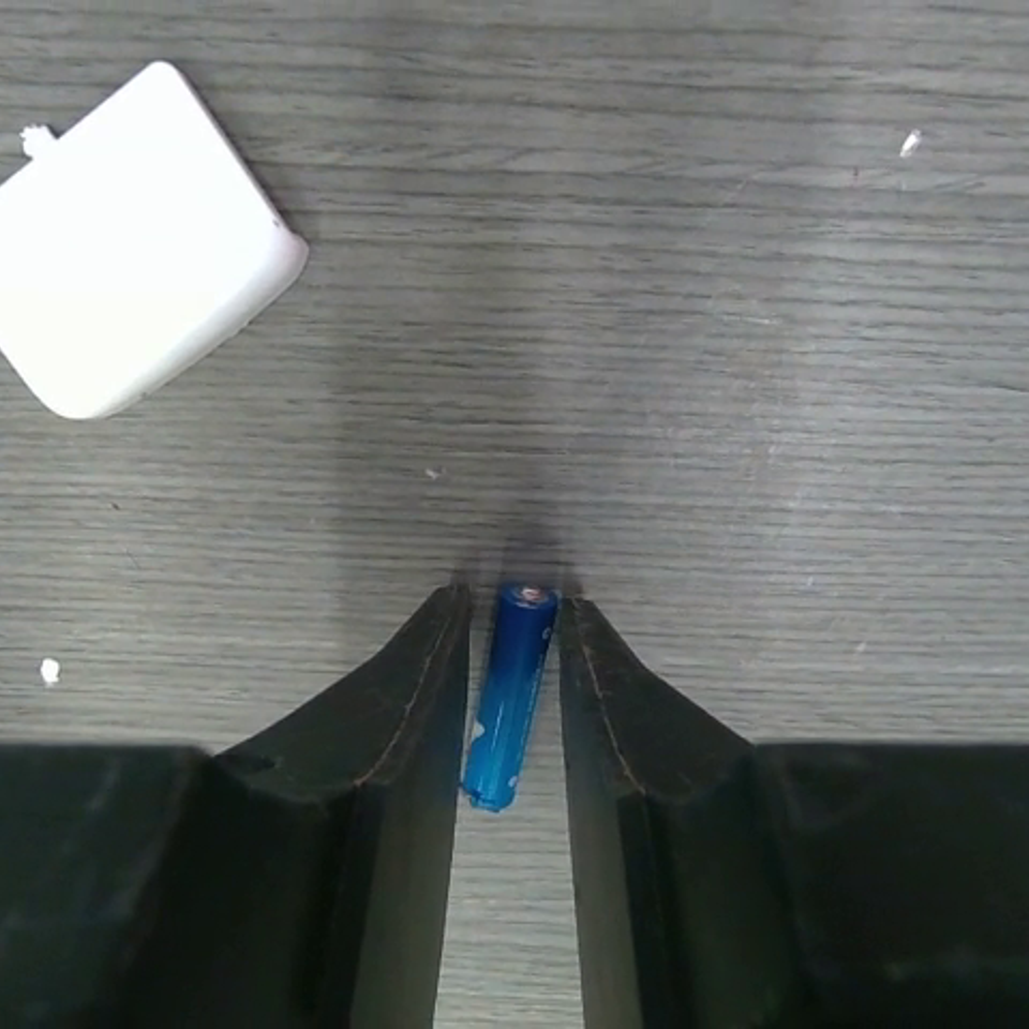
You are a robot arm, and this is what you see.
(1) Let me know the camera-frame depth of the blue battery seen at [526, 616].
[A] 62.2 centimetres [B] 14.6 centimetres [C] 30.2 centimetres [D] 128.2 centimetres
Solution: B
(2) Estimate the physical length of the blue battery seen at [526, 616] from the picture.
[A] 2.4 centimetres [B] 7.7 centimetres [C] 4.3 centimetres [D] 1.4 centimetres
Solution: C
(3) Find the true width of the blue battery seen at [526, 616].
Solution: 1.0 centimetres
